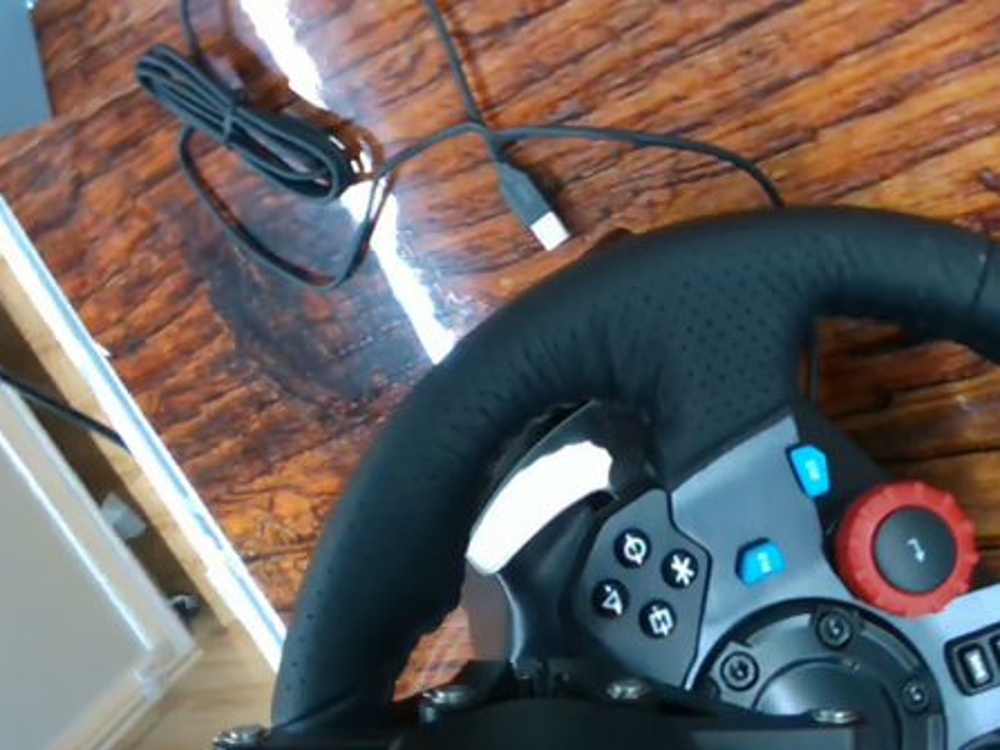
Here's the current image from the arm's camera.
(1) Determine the physical width of the red knob. [m]
Solution: Approximately 0.036 metres
(2) Quick one: depth of the steering wheel? [m]
Solution: Approximately 0.254 metres
(3) What is the distance between the camera and the red knob? [m]
Solution: Approximately 0.259 metres
